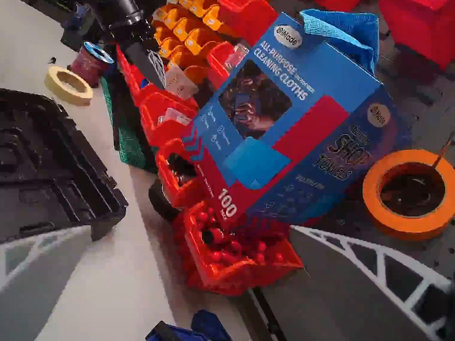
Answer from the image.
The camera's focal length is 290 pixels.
<question>Please check if the masking tape roll seen at column 415, row 162's width goes beyond 300 millimeters.</question>
<answer>no</answer>
